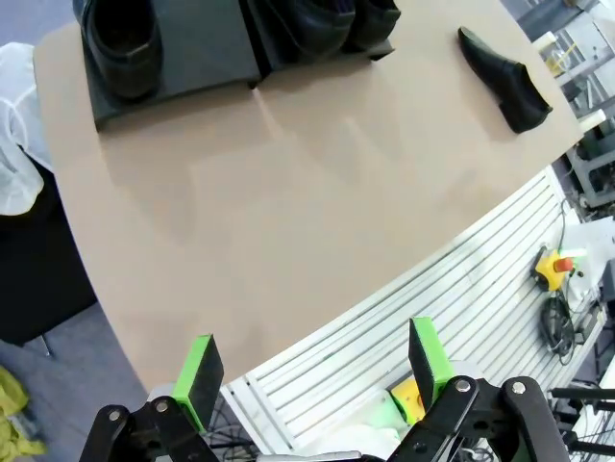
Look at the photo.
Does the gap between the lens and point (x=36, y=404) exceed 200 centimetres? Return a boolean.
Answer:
False
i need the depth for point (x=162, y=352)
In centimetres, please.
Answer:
36.8
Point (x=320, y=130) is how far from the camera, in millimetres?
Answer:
488
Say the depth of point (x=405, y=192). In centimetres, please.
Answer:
51.3
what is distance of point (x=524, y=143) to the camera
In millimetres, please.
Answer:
644
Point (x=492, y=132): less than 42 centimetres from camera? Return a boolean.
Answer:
False
